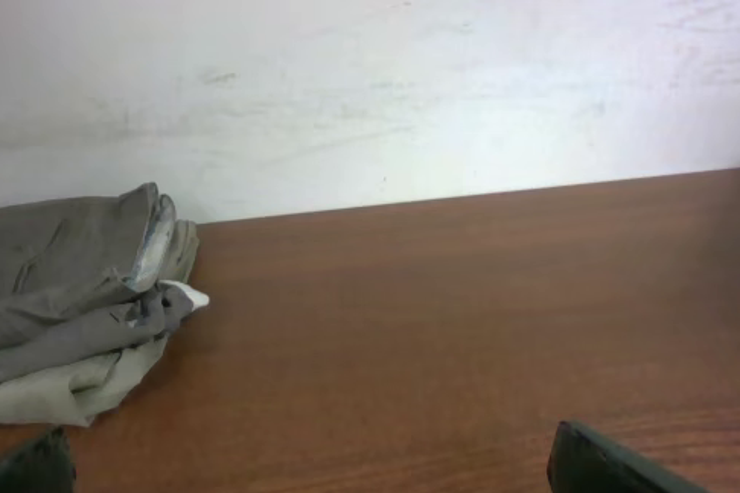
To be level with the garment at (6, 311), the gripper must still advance 22.6 cm.
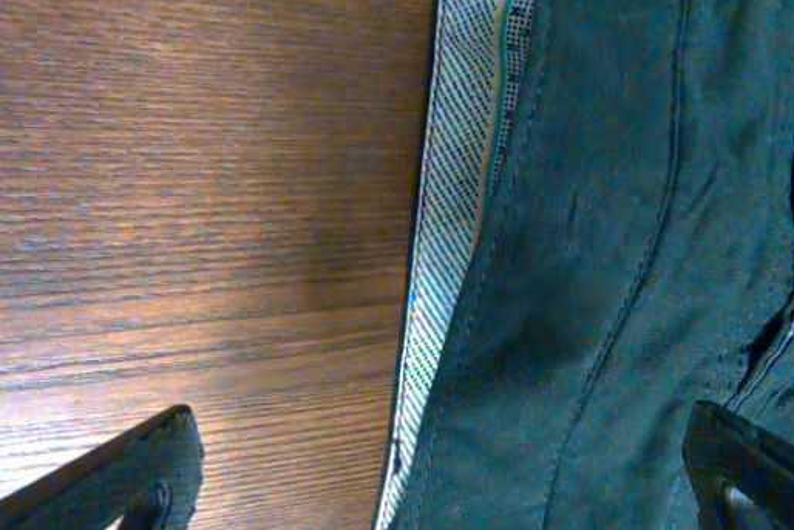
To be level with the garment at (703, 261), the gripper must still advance 9.0 cm.
